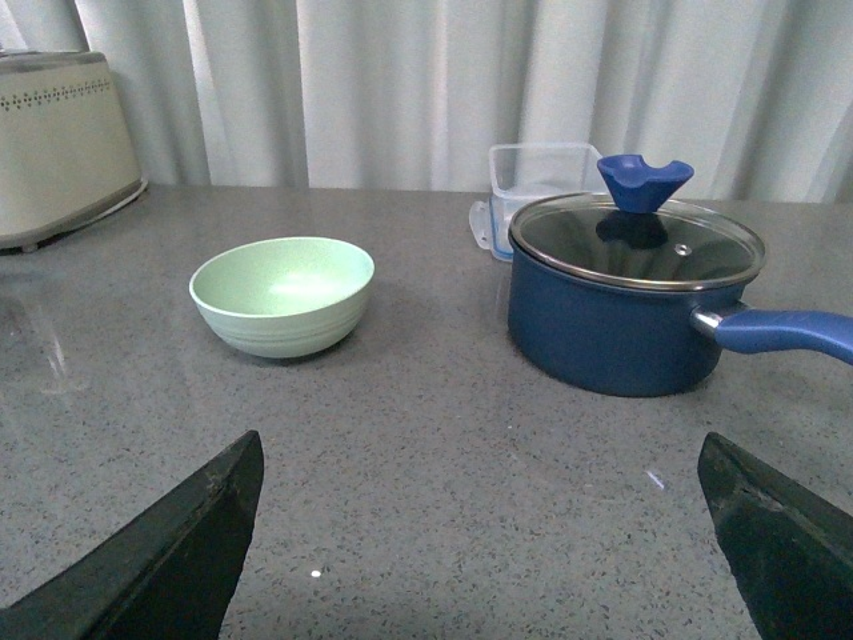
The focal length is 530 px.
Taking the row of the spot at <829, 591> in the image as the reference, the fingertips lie above it.
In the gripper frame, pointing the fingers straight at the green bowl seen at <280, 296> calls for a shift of 0.134 metres to the left and 0.135 metres down.
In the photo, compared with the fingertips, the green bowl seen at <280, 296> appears higher.
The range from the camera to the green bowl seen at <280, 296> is 0.453 metres.
